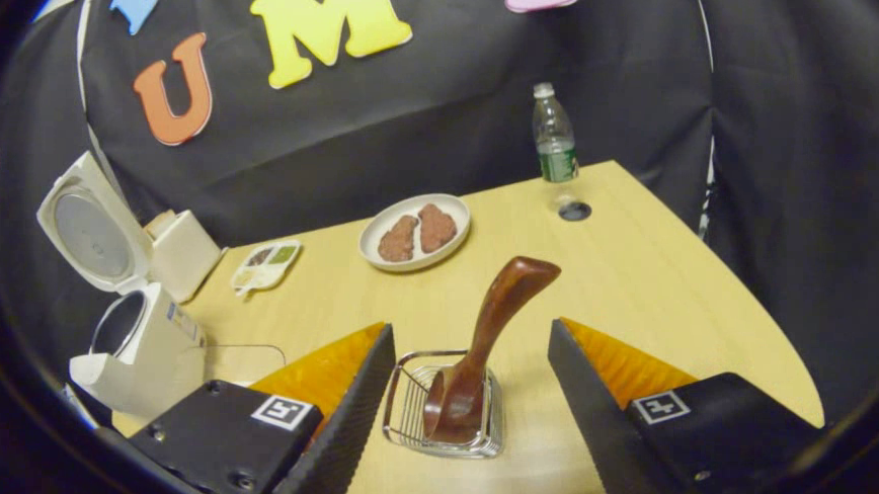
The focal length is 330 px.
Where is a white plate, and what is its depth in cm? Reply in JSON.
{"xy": [451, 206], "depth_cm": 59.0}
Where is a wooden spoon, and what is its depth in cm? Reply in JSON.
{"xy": [456, 398], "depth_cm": 17.9}
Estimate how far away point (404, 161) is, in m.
0.726
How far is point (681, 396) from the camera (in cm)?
6.1
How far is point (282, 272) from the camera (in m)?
0.545
